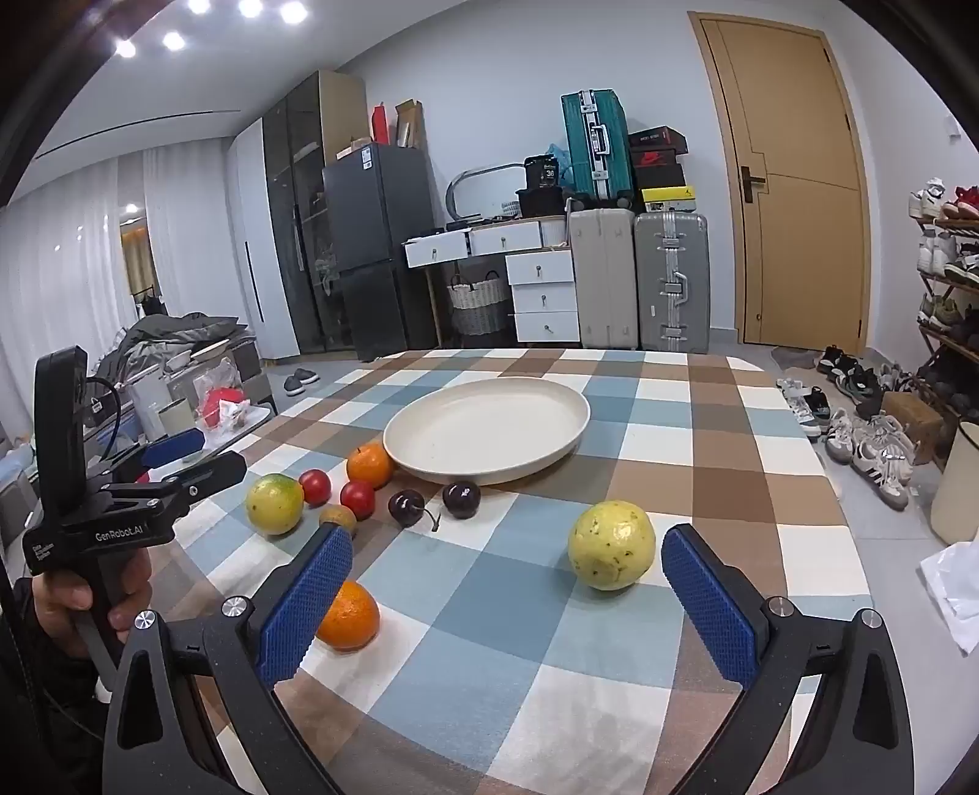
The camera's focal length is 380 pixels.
[INFO] depth reading for the dark cherry @ column 460, row 498: 12 inches
[INFO] farther target (the yellow-green round fruit @ column 613, row 539, the round cream-coloured shallow plate @ column 487, row 432): the round cream-coloured shallow plate
[INFO] the yellow-green round fruit @ column 613, row 539 → the round cream-coloured shallow plate @ column 487, row 432 length: 10 inches
